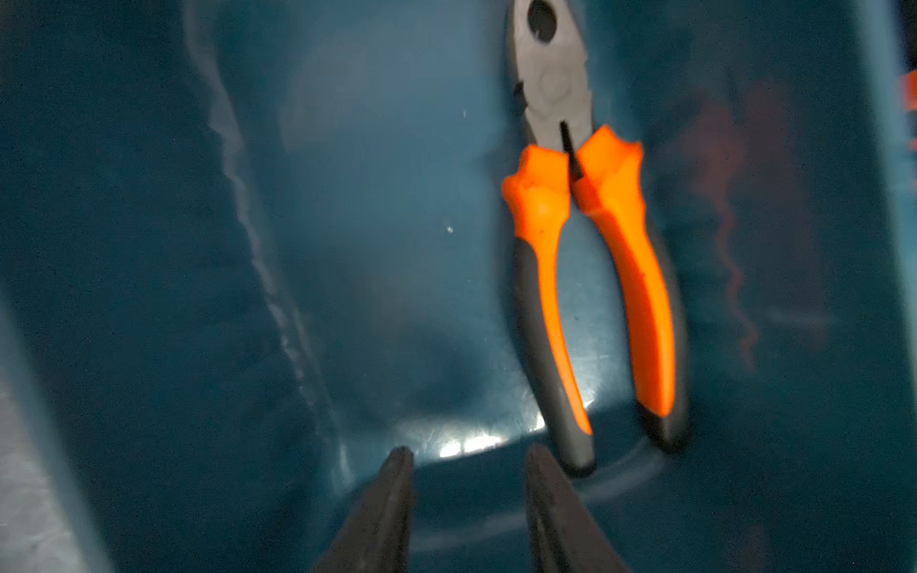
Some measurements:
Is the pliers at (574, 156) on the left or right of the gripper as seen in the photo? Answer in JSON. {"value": "right"}
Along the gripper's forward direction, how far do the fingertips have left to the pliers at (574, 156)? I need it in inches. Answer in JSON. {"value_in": 1.9}
